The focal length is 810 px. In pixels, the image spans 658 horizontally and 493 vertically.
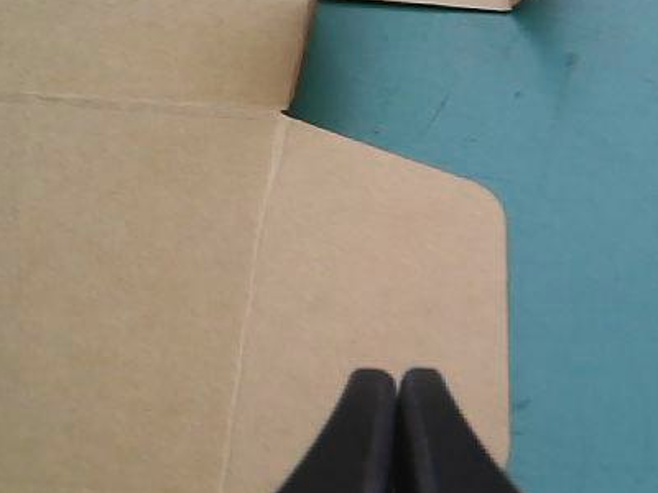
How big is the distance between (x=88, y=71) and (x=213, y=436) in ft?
0.615

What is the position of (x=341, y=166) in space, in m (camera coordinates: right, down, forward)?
(0.005, -0.035, 0.354)

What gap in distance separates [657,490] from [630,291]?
0.255 feet

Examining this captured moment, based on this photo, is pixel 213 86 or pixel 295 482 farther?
pixel 213 86

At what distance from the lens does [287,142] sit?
361 millimetres

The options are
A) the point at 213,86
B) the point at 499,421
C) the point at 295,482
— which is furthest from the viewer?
the point at 213,86

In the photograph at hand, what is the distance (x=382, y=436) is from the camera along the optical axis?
9.7 cm

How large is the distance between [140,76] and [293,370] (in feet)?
0.541

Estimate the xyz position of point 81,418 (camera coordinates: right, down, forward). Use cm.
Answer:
(-8.6, 6.0, 29.7)

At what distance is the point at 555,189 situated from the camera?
0.346 metres

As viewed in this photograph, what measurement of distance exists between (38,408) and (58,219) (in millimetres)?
80

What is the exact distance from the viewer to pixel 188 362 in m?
0.307

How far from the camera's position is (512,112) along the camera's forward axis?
0.370 m

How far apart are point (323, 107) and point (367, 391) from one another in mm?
277

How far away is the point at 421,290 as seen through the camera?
32.1 centimetres

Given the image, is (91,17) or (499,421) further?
(91,17)

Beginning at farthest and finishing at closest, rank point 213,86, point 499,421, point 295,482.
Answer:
point 213,86 > point 499,421 > point 295,482

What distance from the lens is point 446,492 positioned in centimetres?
8.5

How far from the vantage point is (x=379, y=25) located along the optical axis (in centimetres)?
40.1

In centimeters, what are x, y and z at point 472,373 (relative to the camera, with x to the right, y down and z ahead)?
(5.4, 4.8, 30.2)

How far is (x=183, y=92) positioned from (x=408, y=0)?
125 mm

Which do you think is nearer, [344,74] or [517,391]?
[517,391]

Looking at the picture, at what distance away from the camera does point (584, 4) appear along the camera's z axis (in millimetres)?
408
